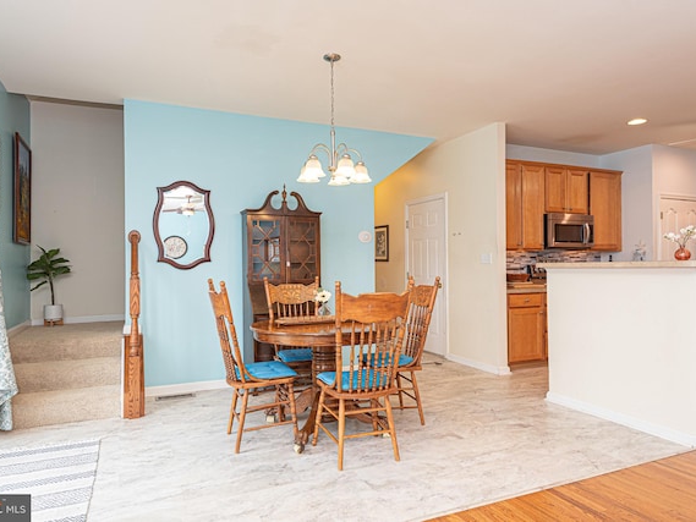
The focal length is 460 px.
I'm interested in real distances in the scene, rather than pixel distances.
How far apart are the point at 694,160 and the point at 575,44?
175 inches

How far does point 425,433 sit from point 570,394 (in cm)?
144

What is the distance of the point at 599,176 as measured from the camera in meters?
6.17

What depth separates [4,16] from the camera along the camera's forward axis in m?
2.75

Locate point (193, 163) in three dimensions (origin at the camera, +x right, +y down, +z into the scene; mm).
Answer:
(-1474, -935, 4385)

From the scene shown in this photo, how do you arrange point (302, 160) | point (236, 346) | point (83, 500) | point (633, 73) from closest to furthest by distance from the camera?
point (83, 500) < point (236, 346) < point (633, 73) < point (302, 160)

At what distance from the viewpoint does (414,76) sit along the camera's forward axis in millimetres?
3701

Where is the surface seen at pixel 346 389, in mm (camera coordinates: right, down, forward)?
(-8, 741, 2670)

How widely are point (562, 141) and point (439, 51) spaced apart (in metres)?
3.30

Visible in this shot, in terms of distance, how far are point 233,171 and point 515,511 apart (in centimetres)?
366

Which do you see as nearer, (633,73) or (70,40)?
(70,40)

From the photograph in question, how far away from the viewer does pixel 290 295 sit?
12.3ft

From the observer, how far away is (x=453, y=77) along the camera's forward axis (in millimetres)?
3743

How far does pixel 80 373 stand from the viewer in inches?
149

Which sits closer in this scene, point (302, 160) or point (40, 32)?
point (40, 32)

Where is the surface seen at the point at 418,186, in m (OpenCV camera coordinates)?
(0.96, -1.01, 6.30)

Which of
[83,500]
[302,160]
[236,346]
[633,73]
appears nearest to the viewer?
[83,500]

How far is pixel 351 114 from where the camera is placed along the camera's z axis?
4619mm

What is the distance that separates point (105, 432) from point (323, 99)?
3213 millimetres

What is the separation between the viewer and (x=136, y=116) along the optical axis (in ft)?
13.6

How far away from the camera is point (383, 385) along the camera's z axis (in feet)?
9.06

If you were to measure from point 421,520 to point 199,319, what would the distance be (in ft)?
9.61

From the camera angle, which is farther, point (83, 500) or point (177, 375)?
point (177, 375)
